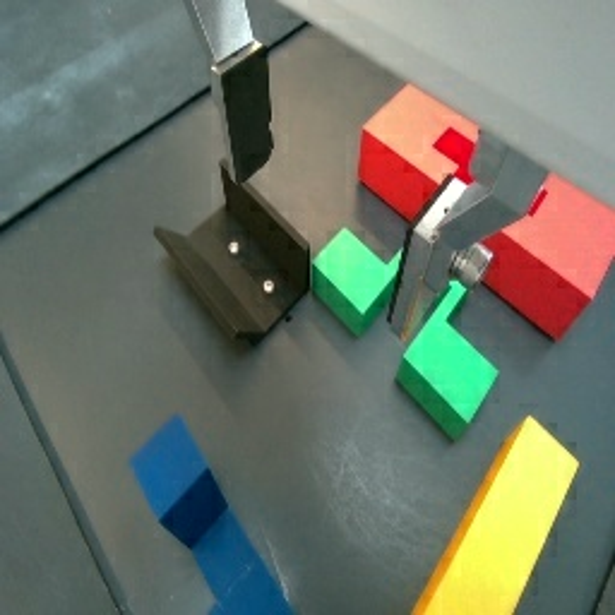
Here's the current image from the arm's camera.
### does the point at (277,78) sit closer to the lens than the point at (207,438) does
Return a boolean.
false

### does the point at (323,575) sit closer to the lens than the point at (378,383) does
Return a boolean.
true

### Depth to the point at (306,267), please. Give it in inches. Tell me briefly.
The point at (306,267) is at a depth of 13.1 in.

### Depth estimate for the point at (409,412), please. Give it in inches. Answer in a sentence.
The distance from the camera to the point at (409,412) comes out to 12.2 in.

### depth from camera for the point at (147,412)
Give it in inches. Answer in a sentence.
The camera sees the point at (147,412) at a depth of 12.2 in.

